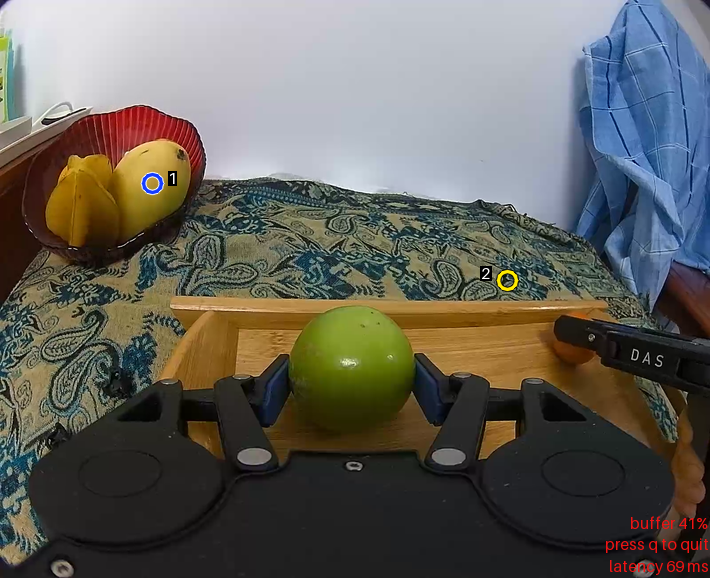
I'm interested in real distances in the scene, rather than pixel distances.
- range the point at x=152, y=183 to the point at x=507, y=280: 14 in
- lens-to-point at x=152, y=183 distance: 10 in
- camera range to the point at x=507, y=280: 13 in
